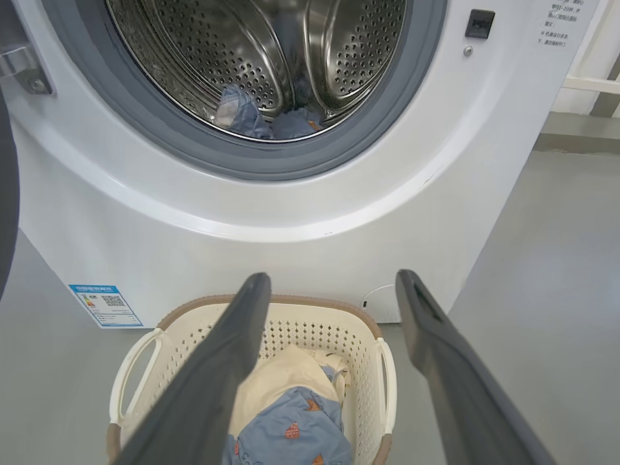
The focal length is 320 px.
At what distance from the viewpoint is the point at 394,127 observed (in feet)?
1.04

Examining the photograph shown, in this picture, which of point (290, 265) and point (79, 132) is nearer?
point (79, 132)

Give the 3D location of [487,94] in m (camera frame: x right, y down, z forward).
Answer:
(0.167, -0.130, 0.282)

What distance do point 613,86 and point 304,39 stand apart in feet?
3.92

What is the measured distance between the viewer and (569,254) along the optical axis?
2.245 feet

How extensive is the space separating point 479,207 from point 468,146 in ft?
0.29

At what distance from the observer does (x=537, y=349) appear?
511mm

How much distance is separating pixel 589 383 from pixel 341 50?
705 millimetres

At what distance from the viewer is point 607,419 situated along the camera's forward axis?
421 millimetres

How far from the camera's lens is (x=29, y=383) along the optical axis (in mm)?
482

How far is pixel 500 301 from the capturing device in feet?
1.93

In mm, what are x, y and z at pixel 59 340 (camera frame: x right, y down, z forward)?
(-398, 172, 534)

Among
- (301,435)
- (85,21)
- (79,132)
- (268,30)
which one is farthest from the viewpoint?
(268,30)

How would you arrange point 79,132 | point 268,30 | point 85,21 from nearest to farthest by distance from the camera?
1. point 85,21
2. point 79,132
3. point 268,30

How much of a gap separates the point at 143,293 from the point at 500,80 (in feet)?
1.65

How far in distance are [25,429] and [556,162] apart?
4.761 ft

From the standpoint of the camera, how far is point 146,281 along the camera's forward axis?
0.45m

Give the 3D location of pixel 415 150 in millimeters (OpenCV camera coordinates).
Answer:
(113, -87, 331)

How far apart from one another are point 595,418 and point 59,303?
0.89 m

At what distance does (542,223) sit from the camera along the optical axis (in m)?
0.77

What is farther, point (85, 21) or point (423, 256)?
point (423, 256)

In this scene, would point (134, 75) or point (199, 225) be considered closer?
point (134, 75)

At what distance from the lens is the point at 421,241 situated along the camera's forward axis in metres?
0.40
